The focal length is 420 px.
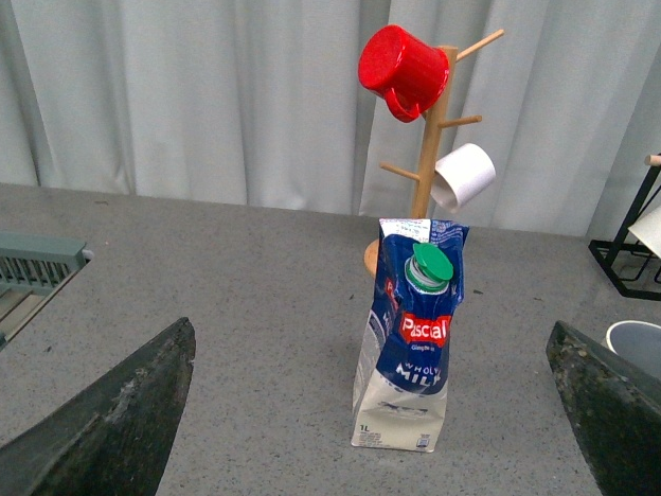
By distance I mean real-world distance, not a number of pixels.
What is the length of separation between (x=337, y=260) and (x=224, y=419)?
29.0 cm

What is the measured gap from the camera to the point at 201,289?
0.542m

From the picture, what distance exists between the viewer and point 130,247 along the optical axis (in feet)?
2.022

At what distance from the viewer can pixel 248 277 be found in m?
0.569

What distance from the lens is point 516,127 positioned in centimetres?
63.6

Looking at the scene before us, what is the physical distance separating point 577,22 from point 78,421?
691mm

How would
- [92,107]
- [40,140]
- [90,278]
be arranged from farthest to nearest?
1. [40,140]
2. [92,107]
3. [90,278]

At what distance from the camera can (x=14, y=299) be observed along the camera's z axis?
0.586m

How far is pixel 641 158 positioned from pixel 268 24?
23.73 inches

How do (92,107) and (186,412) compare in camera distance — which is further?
(92,107)

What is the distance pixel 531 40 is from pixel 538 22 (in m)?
0.021

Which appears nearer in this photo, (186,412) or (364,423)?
(364,423)

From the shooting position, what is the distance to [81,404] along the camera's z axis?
69mm

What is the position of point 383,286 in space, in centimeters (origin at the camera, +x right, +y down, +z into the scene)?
(4.0, 2.9, 31.5)

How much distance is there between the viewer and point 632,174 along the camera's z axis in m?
0.675

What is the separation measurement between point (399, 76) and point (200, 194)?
1.465 ft

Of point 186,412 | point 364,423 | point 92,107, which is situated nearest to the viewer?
point 364,423

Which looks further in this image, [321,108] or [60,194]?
[60,194]

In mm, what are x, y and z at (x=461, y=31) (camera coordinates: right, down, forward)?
(178, -295, 580)

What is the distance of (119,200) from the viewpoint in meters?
0.732

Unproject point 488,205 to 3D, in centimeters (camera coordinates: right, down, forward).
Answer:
(26.3, -7.1, 70.4)

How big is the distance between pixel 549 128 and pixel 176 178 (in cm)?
60.3

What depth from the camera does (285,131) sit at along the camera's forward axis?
67.6 cm
